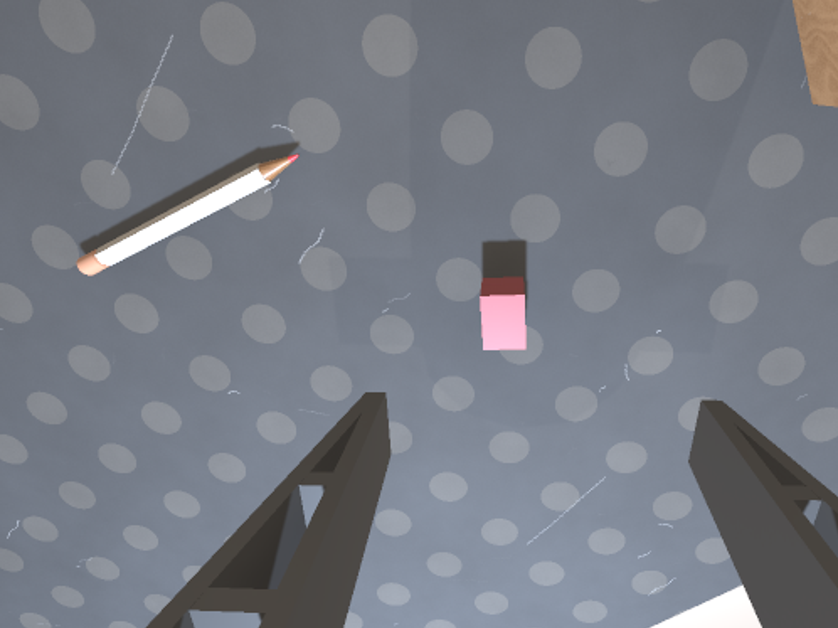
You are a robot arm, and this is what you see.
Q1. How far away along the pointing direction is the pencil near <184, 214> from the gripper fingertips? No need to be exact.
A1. 0.10 metres.

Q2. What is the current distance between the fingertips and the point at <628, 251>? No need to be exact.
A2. 0.12 metres.

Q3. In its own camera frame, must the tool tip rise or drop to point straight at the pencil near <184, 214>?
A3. Up.

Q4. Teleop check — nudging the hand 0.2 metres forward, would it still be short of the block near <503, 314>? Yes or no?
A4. No.

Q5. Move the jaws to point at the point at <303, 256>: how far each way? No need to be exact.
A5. Left 0.10 metres, up 0.00 metres.

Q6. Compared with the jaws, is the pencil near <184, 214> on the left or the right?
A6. Left.

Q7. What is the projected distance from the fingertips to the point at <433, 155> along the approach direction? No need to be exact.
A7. 0.11 metres.

